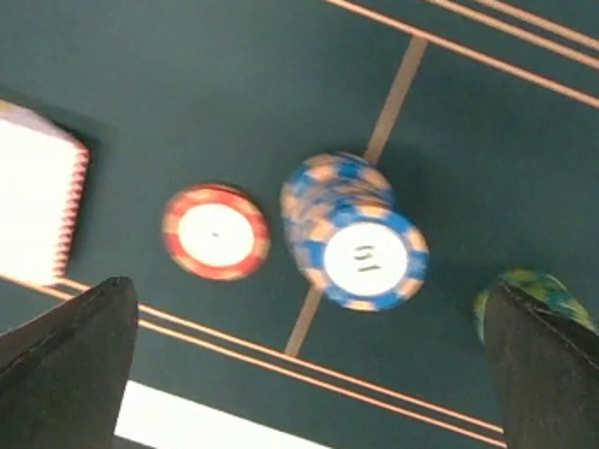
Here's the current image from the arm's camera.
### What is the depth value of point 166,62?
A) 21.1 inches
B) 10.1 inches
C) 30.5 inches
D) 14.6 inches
B

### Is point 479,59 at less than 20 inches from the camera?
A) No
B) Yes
B

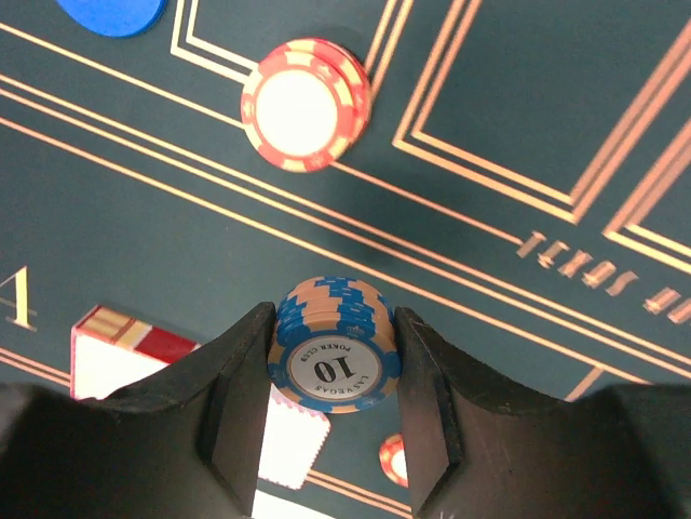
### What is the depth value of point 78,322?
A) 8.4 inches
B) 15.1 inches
A

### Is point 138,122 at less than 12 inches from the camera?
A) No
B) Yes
B

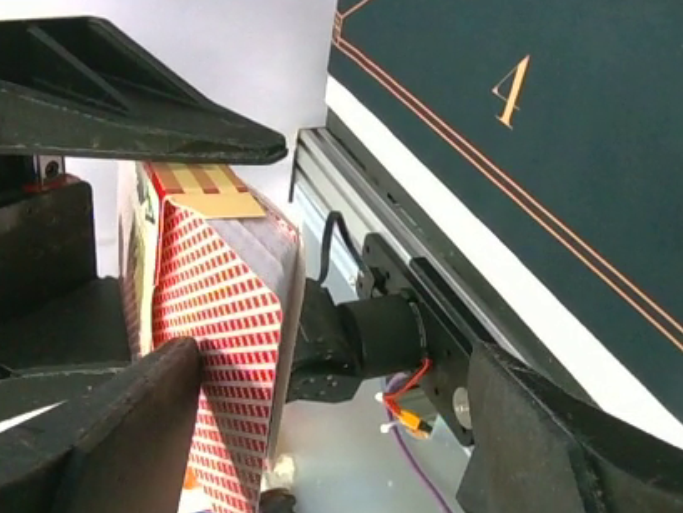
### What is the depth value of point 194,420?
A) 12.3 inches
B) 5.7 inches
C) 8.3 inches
B

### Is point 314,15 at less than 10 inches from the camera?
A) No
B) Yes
A

